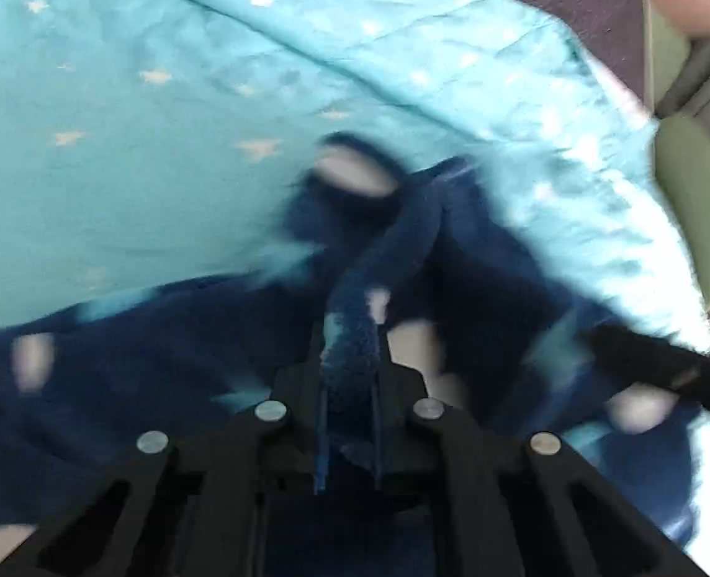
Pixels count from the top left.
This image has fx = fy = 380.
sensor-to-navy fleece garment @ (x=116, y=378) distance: 102 mm
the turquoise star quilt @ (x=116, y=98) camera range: 208 mm
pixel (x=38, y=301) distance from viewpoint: 117 mm
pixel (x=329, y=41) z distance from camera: 323 mm
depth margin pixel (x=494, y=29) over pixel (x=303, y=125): 173 mm
